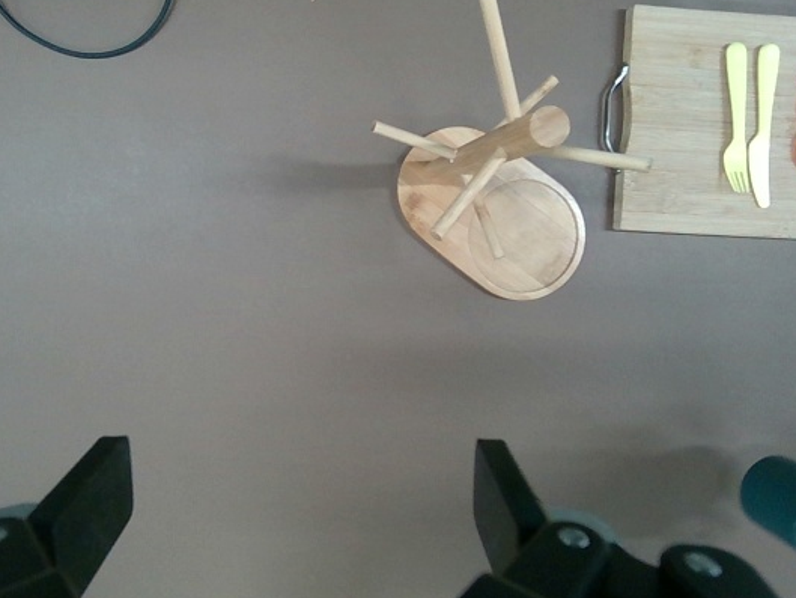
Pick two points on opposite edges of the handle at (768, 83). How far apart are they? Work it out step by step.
Physical size: about 9.6 cm
Edges: (768, 44), (768, 134)
Size in pixels = 134 - 44 = 90 px
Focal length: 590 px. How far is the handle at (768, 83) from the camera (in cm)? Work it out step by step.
Depth = focal length * physical size / size in pixels = 590 * 9.6 / 90 = 62.9 cm
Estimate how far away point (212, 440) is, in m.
0.617
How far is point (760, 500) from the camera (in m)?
0.592
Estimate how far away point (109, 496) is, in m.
0.137
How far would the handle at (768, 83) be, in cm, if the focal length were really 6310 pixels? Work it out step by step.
Depth = focal length * physical size / size in pixels = 6310 * 9.6 / 90 = 673.1 cm
